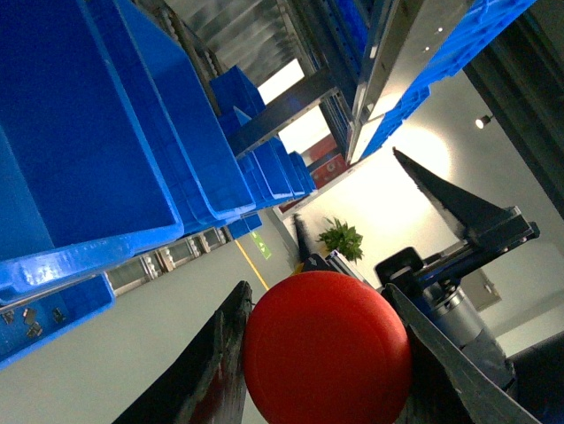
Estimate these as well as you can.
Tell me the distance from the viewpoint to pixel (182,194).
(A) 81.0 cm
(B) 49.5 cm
B
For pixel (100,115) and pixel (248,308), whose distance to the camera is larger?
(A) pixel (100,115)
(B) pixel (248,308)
A
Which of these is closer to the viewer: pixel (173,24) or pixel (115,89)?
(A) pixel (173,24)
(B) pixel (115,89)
B
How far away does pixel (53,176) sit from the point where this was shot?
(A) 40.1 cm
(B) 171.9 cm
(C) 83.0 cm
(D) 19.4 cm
A
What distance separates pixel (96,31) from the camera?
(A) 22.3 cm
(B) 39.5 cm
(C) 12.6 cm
B
